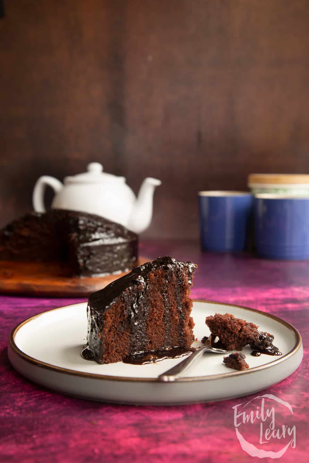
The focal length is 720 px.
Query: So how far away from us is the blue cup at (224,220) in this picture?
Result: 105.5 cm
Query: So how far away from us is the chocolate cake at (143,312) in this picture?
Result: 61.8 cm
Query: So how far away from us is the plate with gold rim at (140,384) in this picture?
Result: 53.4 cm
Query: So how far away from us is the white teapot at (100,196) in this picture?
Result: 101.9 cm
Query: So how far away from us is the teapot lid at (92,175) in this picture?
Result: 103.7 cm
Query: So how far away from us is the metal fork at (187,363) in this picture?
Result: 56.6 cm
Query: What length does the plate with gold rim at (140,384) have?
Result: 23.2 cm
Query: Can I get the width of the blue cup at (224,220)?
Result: 9.0 cm
